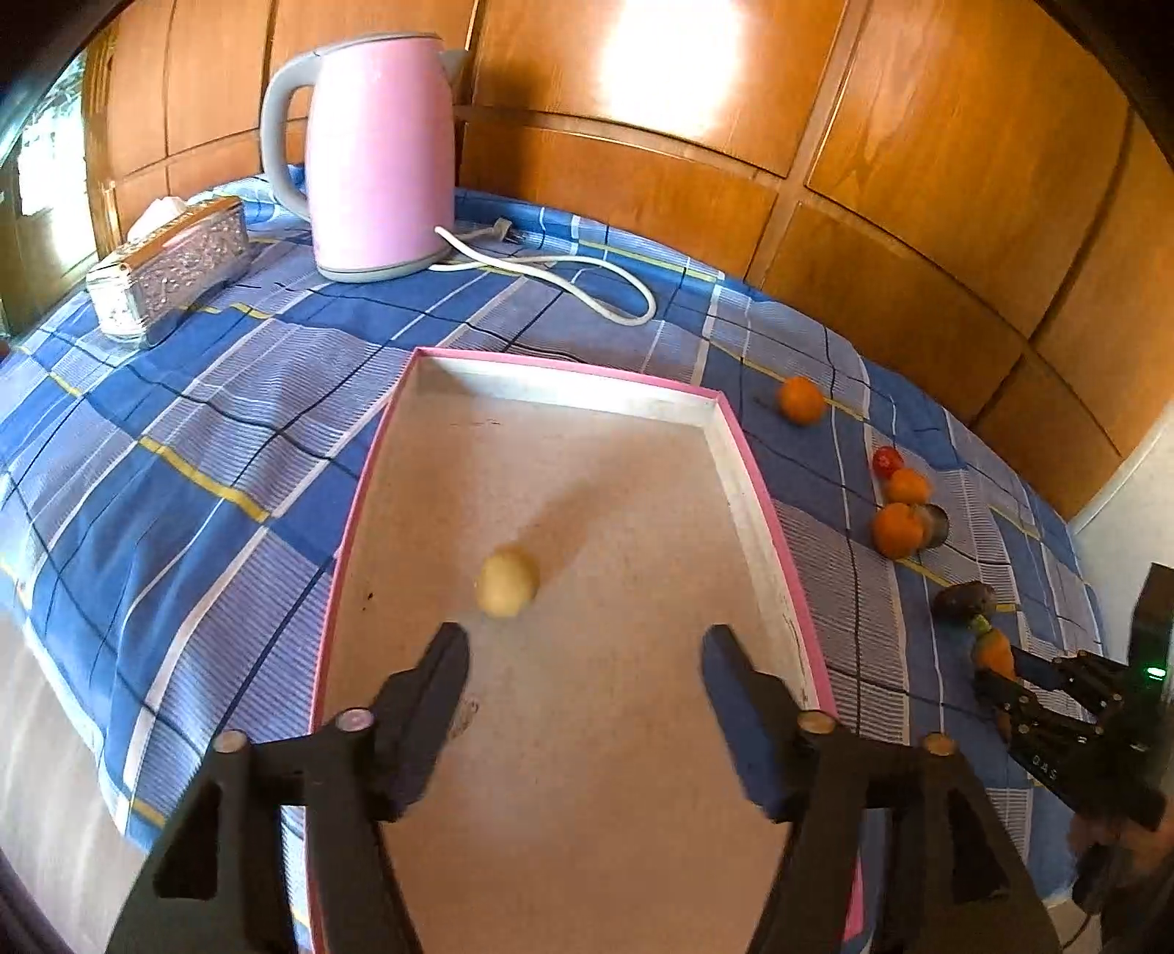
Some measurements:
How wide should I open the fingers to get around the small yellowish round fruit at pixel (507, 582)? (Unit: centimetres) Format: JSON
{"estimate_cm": 2.3}
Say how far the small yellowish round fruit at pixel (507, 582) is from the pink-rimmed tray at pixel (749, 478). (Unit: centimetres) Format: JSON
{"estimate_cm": 13.9}
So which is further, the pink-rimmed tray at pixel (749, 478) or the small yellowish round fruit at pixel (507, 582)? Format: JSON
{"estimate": "pink-rimmed tray"}
